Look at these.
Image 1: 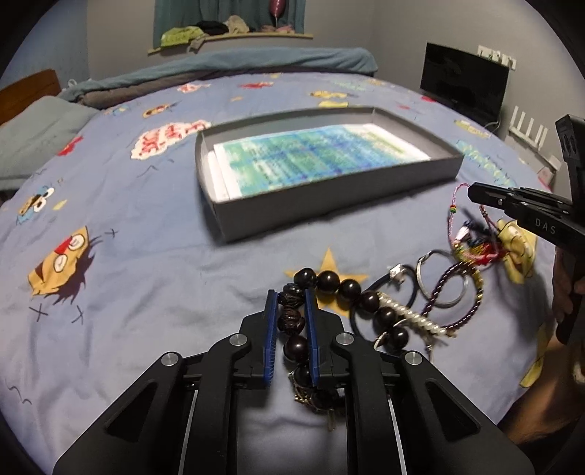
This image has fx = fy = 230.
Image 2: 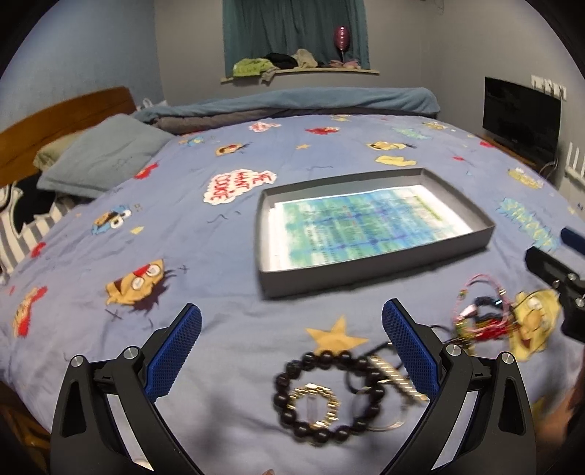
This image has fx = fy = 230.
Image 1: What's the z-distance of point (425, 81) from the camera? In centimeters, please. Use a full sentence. Looking through the camera, point (425, 81) is about 118.3 centimetres away.
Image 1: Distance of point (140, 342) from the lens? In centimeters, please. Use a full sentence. From the lens, point (140, 342) is about 10.1 centimetres away.
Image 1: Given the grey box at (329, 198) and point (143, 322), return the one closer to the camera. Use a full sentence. The grey box at (329, 198) and point (143, 322) differ in depth, and the closer of them is point (143, 322).
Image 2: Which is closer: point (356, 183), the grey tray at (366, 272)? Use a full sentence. Between point (356, 183) and the grey tray at (366, 272), the one that comes first in depth is the grey tray at (366, 272).
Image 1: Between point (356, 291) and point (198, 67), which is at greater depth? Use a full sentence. Of point (356, 291) and point (198, 67), the one sitting further away is point (198, 67).
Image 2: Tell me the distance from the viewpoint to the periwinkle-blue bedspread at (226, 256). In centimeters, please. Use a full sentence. The image puts the periwinkle-blue bedspread at (226, 256) at a depth of 28.2 centimetres.
